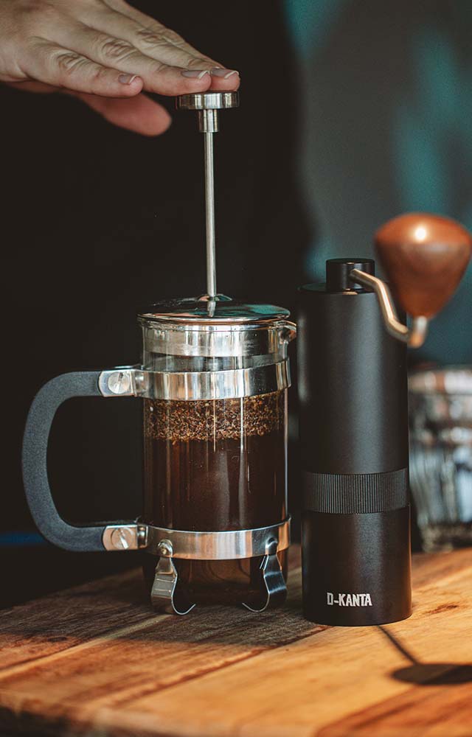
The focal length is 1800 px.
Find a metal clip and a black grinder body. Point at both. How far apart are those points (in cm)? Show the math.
Metal clip: pixel (271, 579), depth ≈ 88.9 cm
Black grinder body: pixel (353, 457), depth ≈ 85.2 cm
Difference in the image plane ≈ 7.3 cm
Depth difference = 88.9 - 85.2 = 3.7 cm
Distance = √(difference in the image plane² + depth difference²) = √(7.3² + 3.7²) = 8.2 cm
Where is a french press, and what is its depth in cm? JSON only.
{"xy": [192, 438], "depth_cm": 87.1}
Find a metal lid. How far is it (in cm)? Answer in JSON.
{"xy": [216, 329], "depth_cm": 86.6}
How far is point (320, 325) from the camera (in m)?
0.85
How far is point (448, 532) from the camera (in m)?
1.16
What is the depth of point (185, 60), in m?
0.97
